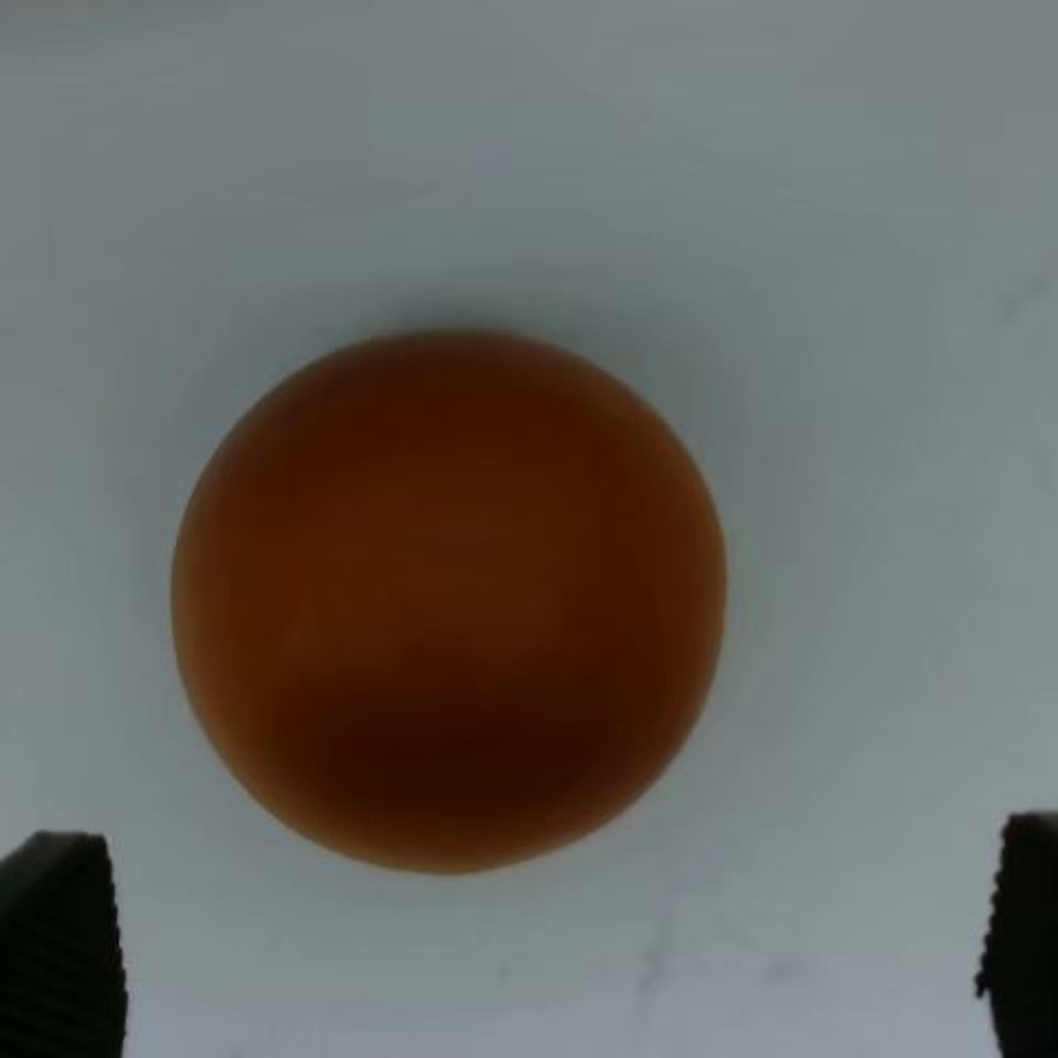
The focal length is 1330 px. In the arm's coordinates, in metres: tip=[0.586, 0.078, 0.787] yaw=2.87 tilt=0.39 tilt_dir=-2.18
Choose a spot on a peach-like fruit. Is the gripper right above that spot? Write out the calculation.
Peach-like fruit: pixel (450, 596)
Going straight down, the gripper lands at: (493, 751)
Gap right in the image ≈ -0.009 m
Gap up in the image ≈ 0.024 m
Image right, in the arm's axes = (cos(yaw), sin(yaw)) = (cos(2.87), sin(2.87)) = (-0.963, 0.268)
Image up, in the arm's axes = (-sin(yaw), cos(yaw)) = (-0.268, -0.963)
Move = gap right * image right + gap up * image up = -0.009 * (-0.963, 0.268) + 0.024 * (-0.268, -0.963) = (0.002, -0.026) m
New position = tip + move = (0.586, 0.078) + (0.002, -0.026) = (0.588, 0.052) m
Length of the move = sqrt(0.002^2 + (-0.026)^2) = 0.026 m
Lined up (within 0.02 m)? 0.026 >= 0.02, so no
